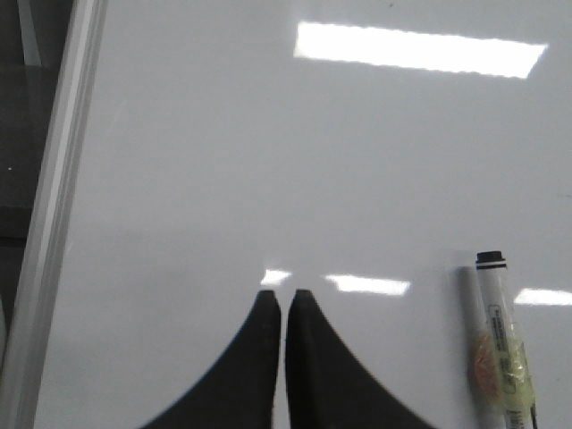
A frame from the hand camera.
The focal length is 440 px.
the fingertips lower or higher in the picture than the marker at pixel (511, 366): higher
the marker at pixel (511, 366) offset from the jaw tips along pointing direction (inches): 3.3
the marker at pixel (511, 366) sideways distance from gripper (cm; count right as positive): 11.7
